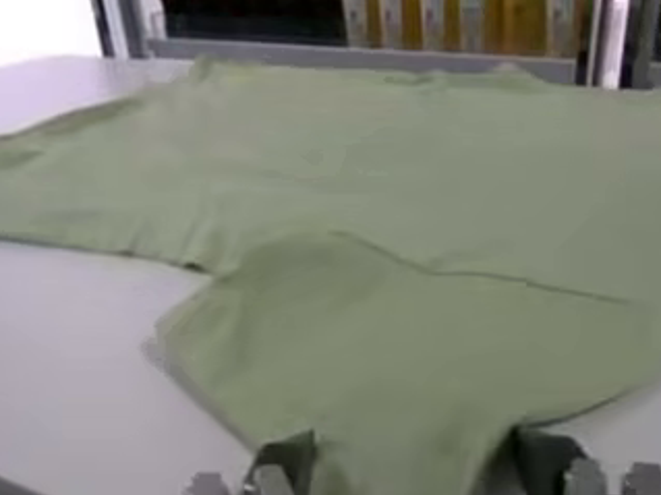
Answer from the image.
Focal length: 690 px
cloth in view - Yes.
